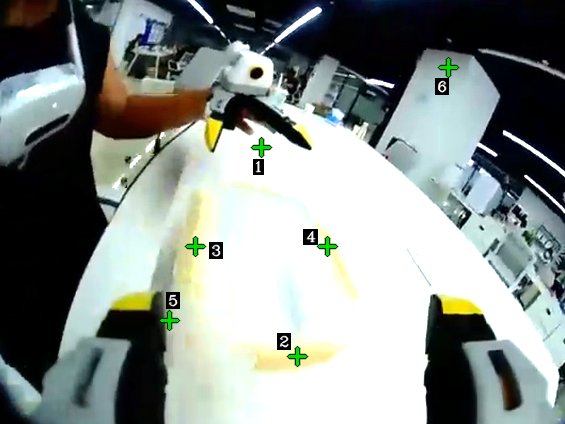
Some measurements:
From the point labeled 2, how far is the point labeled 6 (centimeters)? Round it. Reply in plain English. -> The direct distance between the point labeled 2 and the point labeled 6 works out to 363 cm.
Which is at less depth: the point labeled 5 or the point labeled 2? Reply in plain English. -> Checking the point labeled 5 against the point labeled 2, the one with less depth is the point labeled 2.
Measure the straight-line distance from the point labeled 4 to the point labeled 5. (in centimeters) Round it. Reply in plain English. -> The vector from the point labeled 4 to the point labeled 5 has a length of 18 cm.
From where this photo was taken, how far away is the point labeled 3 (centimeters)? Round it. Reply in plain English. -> The point labeled 3 appears at a camera distance of 17 cm.
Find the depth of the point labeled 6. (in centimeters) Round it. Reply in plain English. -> Measured from the camera, the point labeled 6 is 201 cm away.
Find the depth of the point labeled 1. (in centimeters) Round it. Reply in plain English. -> Measured from the camera, the point labeled 1 is 65 cm away.
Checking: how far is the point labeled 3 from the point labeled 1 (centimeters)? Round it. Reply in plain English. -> Measured point to point, the point labeled 3 and the point labeled 1 are 53 cm apart.
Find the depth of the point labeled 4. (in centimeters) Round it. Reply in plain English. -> The distance from the camera to the point labeled 4 comes out to 24 cm.
